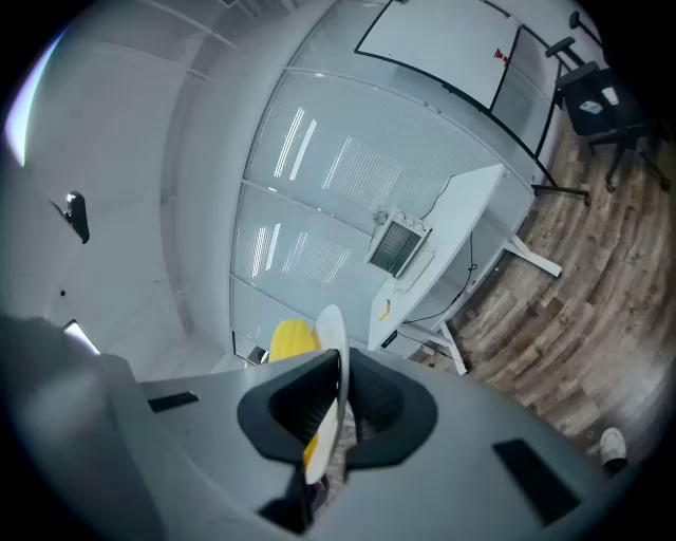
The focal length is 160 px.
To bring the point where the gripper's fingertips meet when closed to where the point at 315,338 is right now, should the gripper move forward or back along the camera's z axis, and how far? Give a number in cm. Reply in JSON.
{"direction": "forward", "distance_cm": 3.8}

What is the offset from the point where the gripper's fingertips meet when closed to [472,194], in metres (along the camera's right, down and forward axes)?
(0.639, -0.409, 0.476)

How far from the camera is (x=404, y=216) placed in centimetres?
88.5

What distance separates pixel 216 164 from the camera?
1.24 metres

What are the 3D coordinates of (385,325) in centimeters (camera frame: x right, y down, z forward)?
(27.9, 34.0, 91.8)

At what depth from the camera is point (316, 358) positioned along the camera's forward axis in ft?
0.27

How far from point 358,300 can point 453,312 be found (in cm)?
98.4

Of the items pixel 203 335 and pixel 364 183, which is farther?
pixel 203 335

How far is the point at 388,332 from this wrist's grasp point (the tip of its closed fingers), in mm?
828

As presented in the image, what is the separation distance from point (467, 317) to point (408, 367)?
165.9cm

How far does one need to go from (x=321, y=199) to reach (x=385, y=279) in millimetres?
878

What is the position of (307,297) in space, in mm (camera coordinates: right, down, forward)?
(-332, 292, 1659)

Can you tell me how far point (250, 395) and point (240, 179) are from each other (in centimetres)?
178.0

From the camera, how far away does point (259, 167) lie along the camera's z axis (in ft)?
3.96

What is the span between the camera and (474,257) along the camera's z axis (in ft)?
3.77

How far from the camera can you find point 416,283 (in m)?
0.80

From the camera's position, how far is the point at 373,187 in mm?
1111

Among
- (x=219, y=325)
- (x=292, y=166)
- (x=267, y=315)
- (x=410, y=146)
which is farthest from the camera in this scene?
(x=219, y=325)

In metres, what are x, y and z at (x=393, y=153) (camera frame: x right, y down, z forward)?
(0.395, -0.847, 0.976)

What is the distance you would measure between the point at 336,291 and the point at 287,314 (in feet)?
2.39

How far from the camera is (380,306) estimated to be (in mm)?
1168

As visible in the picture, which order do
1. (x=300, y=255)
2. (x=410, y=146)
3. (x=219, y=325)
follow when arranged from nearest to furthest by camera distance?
(x=410, y=146), (x=300, y=255), (x=219, y=325)

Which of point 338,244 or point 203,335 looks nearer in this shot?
point 338,244

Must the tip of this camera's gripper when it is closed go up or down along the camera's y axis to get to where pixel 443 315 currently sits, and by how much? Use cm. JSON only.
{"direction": "down", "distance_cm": 41.1}

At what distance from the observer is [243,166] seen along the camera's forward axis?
1218 mm

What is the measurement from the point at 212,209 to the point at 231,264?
68.2cm

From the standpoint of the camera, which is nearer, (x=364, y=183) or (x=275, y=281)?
(x=364, y=183)
